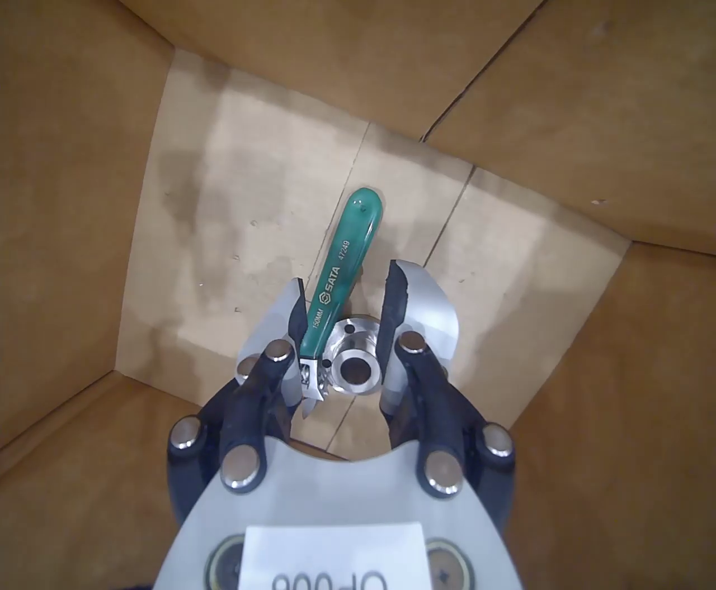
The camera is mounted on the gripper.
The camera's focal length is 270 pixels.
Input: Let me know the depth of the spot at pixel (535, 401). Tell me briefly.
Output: 17.1 cm from the camera.
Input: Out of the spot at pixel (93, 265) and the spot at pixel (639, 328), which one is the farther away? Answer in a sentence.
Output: The more distant is the spot at pixel (93, 265).
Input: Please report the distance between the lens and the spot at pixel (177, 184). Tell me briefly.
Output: Maybe 15.8 cm.
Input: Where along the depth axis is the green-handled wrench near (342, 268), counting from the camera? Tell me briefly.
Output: 15.4 cm from the camera.
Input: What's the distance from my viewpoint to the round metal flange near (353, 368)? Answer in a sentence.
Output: The round metal flange near (353, 368) sits about 15.8 cm away.
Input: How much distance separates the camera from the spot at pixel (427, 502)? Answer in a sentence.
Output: It's about 5.2 cm away.
